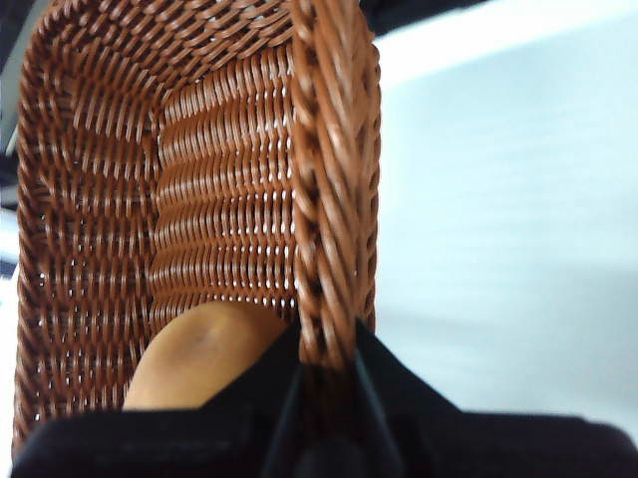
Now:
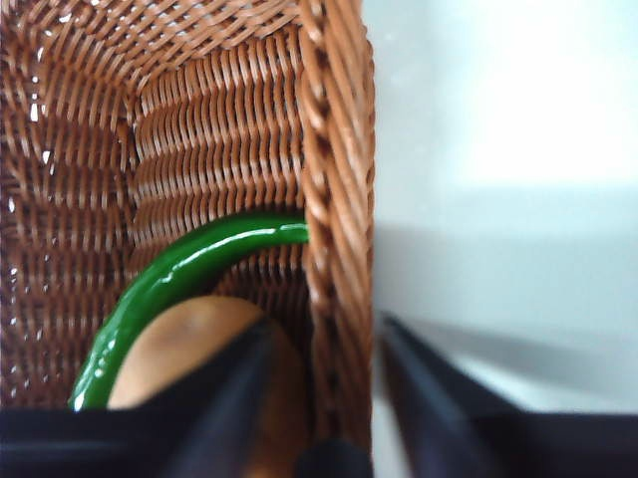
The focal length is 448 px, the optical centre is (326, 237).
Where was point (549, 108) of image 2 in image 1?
[465, 313]
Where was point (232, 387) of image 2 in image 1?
on the gripper
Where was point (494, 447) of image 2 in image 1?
on the gripper
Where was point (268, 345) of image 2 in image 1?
on the gripper
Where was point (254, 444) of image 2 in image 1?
on the gripper
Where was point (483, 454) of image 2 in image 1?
on the gripper
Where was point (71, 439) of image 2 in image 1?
on the gripper
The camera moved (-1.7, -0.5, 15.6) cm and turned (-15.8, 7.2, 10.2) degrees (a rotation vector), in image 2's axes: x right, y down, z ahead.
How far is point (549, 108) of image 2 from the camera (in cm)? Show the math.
Same point in image 1: (465, 313)
Lens distortion: small
Without the rotation = (465, 313) rotated by (15.8, -7.2, -10.2) degrees = (405, 169)
Disparity in x = 405 − 549 = -144 px
Pixels from centre = 405 − 326 = 79 px
Depth = (focal length × move right − pixels from centre × move ahead) / disparity = (448 × (-1.7) − 79 × 15.6) / (-144) = (-761.6 − 1232.4) / (-144) = -1994 / (-144) = 13.8 cm
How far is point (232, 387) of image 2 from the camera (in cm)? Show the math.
Same point in image 1: it moves with the camera, so can't triangulate
Estimated depth ≈ 8.8 cm
